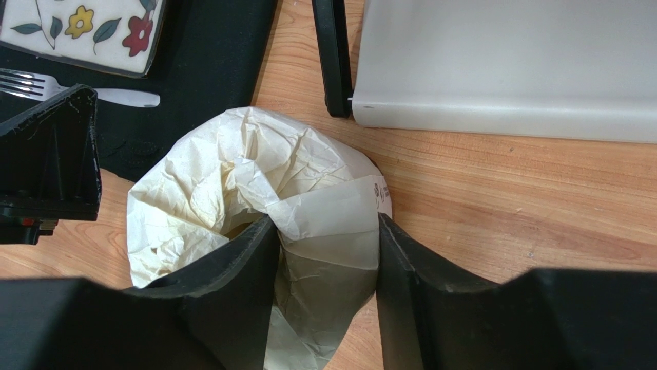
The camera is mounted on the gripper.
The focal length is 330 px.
Is the gap between the camera and point (507, 126) smaller than 10 cm? (Y/N)
=> N
Is point (239, 133) further back in the scene than point (394, 273)? (Y/N)
=> Y
Based on this photo, what's the distance between point (75, 252) and point (394, 273)? Roughly is fine.
=> about 34 cm
the depth at point (75, 252)? Roughly is fine.
=> about 31 cm
Which is nearer in depth, point (650, 217) or point (277, 45)?
=> point (650, 217)
Estimate how far from the lens point (151, 214) is. Roughly is fine.
=> about 13 cm
How far is point (277, 45) from point (151, 214)? Roughly is fine.
=> about 18 cm
